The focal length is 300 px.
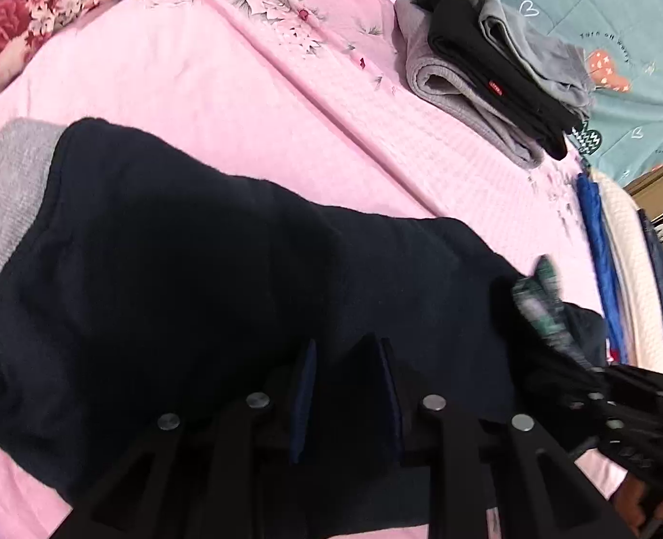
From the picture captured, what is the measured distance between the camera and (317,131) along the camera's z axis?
185 millimetres

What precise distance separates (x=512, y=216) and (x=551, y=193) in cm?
20.2

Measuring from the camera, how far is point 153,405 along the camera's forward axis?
80 millimetres

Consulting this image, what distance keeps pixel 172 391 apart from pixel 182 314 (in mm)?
27

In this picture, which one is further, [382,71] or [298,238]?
[382,71]

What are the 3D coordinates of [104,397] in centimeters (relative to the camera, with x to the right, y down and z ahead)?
(-7.6, 4.2, 6.9)

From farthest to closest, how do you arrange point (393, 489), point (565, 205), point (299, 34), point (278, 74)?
point (565, 205), point (299, 34), point (278, 74), point (393, 489)

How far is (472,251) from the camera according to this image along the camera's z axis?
0.17 metres

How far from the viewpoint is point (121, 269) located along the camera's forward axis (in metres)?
0.08

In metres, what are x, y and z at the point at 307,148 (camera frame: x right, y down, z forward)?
(-0.016, -0.077, 0.176)

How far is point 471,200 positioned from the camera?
23.7cm

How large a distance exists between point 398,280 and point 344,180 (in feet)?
0.26

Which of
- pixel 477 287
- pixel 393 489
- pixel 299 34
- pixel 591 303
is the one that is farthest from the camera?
pixel 591 303

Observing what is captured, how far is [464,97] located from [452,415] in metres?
0.33

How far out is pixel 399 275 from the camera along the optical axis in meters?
0.14

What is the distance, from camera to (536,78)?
0.21 metres

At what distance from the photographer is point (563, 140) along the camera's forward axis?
0.28 metres

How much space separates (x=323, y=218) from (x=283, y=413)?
0.276ft

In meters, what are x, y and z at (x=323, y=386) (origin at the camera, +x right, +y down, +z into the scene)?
(-0.003, 0.046, 0.110)

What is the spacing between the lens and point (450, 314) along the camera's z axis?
148 mm

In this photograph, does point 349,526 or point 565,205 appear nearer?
point 349,526

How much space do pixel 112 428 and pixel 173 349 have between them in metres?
0.04

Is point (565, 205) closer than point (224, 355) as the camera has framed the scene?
No
